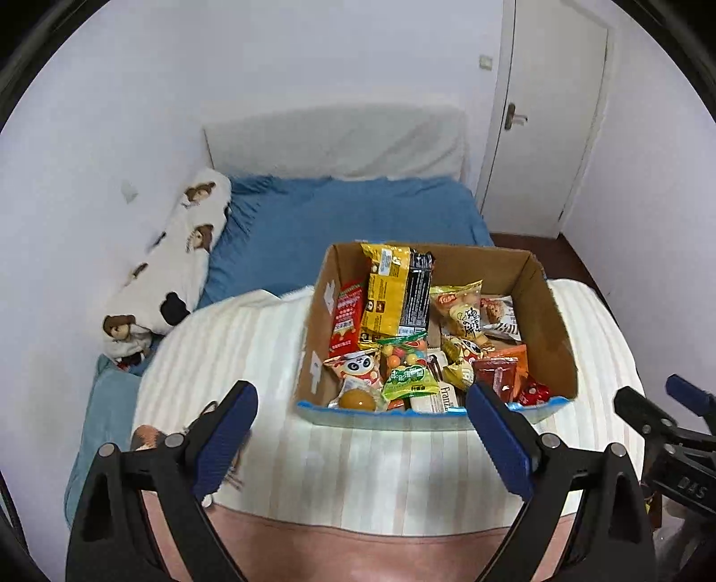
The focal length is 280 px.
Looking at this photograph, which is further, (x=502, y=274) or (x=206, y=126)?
(x=206, y=126)

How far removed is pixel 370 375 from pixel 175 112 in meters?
1.37

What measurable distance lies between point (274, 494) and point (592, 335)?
1.629ft

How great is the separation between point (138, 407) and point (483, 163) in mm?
1752

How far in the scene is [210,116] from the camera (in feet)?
3.30

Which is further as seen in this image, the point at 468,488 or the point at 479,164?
the point at 479,164

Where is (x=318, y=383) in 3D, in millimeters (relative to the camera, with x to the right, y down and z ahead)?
(-52, 93, 312)

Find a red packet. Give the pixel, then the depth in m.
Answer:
(347, 320), 0.375 m

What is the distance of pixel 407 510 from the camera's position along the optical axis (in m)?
0.24

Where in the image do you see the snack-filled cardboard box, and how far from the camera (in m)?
[547,314], 0.297 m

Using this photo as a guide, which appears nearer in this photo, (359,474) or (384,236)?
(359,474)

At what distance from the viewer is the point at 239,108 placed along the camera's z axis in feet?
3.33

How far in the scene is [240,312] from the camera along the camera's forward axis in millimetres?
388

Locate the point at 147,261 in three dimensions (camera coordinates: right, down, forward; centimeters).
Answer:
(-75.5, -14.9, 74.1)

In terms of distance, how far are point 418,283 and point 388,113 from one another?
118.1 centimetres

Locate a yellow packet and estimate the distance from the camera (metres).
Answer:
[385, 291], 0.351 metres

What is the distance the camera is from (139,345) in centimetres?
61.6

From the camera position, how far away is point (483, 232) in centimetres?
108.8

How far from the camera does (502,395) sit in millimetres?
277

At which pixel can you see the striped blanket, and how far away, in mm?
(358, 469), 272 mm

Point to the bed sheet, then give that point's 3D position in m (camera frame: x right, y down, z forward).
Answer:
(340, 215), at (-0.094, -0.376, 1.128)

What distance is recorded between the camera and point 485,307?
1.196 ft

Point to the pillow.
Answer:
(179, 264)
